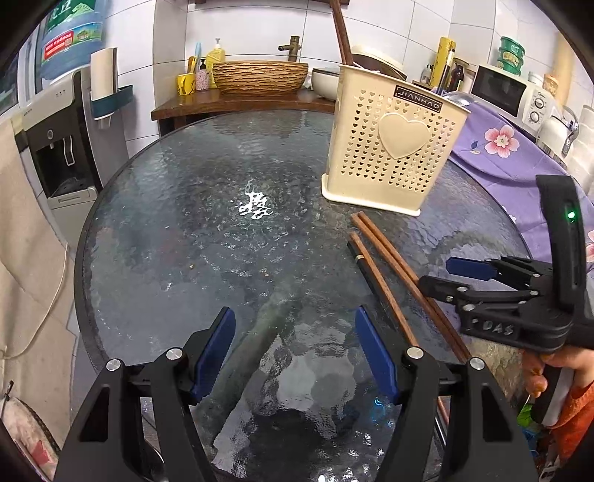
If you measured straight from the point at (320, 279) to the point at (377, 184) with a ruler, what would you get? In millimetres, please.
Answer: 134mm
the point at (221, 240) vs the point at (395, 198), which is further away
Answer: the point at (395, 198)
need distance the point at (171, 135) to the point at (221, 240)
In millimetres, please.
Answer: 355mm
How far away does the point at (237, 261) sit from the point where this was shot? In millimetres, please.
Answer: 190mm
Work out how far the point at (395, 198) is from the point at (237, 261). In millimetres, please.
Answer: 195mm
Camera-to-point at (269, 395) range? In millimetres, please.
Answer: 121mm
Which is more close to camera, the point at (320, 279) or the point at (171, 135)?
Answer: the point at (320, 279)
